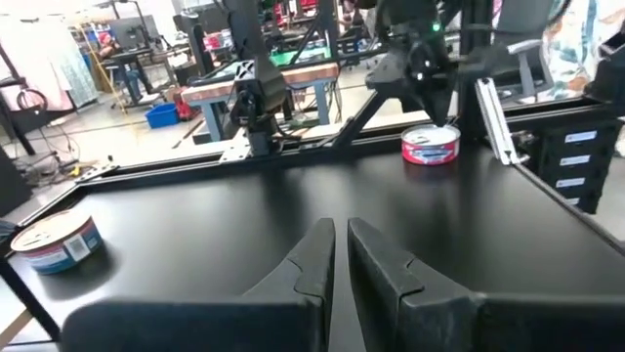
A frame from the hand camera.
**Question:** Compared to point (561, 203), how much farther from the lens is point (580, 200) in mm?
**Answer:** 256 millimetres

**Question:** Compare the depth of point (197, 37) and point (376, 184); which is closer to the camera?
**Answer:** point (376, 184)

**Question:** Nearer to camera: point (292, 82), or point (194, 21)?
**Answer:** point (292, 82)

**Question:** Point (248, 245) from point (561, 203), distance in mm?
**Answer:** 356 millimetres

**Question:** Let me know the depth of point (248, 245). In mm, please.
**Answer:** 374 millimetres

